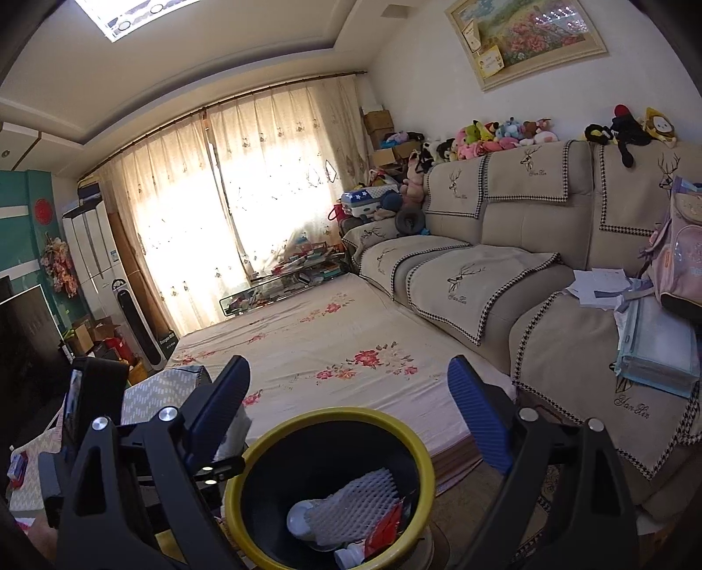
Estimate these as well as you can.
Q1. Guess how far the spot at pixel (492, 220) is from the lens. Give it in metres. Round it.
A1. 1.37 metres from the camera.

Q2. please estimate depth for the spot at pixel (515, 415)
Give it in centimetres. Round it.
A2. Looks like 7 centimetres.

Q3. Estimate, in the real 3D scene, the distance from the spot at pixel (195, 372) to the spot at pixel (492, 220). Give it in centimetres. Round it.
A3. roughly 155 centimetres

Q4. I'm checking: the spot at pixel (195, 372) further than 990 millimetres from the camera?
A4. no

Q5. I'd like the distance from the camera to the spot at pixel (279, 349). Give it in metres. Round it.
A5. About 1.54 metres.

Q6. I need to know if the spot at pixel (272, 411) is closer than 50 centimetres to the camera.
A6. no

